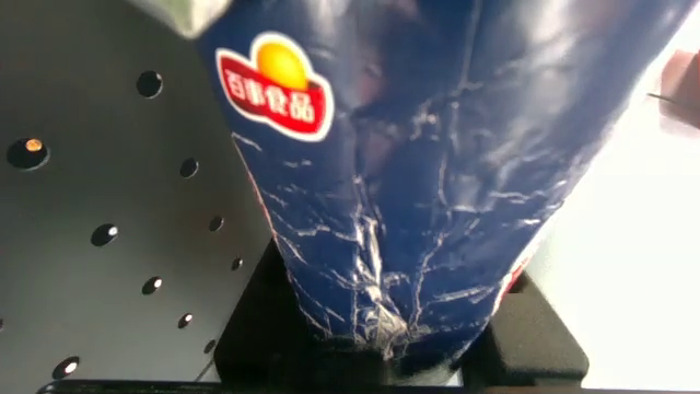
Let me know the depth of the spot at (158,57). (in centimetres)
~7.0 centimetres

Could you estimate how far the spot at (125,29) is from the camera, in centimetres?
~6.2 centimetres

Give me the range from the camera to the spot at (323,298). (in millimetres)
~61 millimetres

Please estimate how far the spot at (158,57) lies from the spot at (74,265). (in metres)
~0.046 metres

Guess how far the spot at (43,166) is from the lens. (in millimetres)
~61 millimetres

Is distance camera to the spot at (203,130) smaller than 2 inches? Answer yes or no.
no

